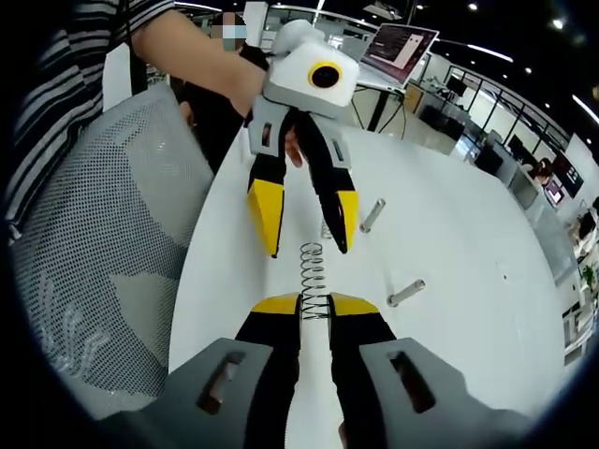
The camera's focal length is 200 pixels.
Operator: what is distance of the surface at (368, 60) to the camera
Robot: Roughly 620 millimeters from the viewpoint.
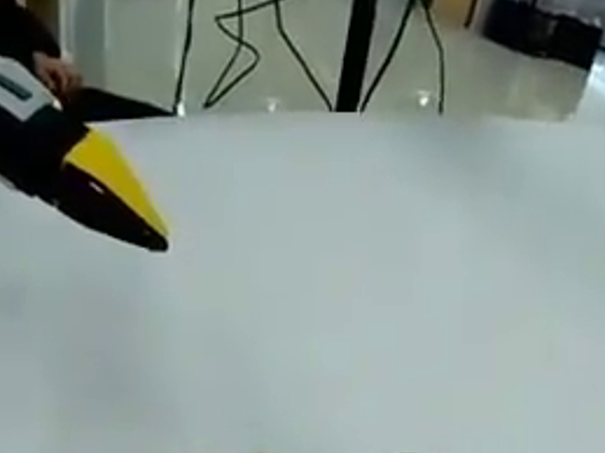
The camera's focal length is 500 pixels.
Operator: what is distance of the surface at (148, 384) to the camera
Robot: Roughly 202 millimeters from the viewpoint.
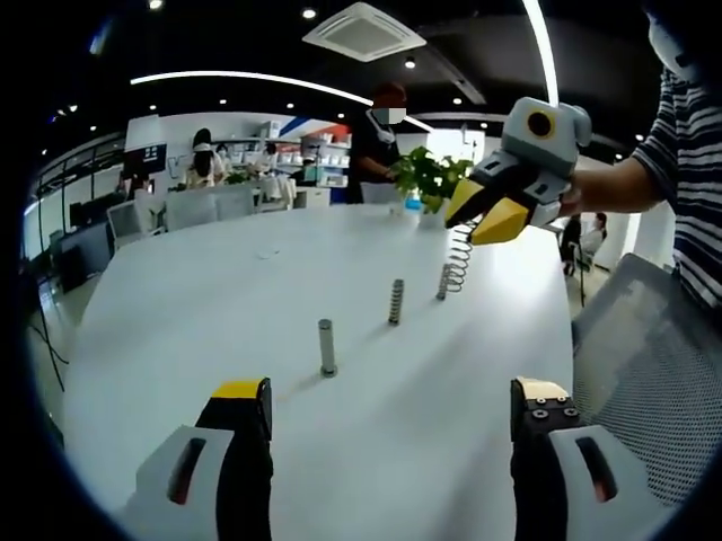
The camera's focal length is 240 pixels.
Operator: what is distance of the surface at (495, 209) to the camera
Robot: Roughly 146 millimeters from the viewpoint.
